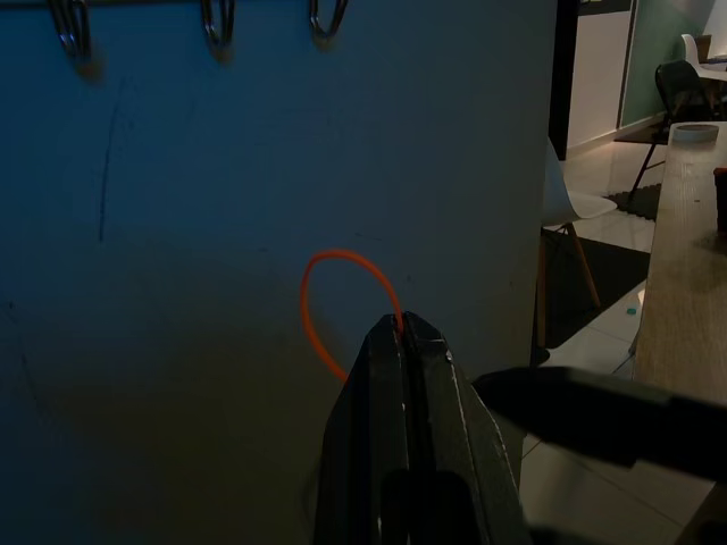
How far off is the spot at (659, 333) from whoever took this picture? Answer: 41.0 cm
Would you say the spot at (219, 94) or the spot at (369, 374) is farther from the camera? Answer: the spot at (219, 94)
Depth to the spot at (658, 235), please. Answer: 60.0 cm
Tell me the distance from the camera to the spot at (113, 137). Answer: 16.9 cm
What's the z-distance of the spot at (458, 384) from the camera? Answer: 8.2 cm
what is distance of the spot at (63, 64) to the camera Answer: 15.1 cm
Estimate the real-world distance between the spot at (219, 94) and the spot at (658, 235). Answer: 61.2 cm
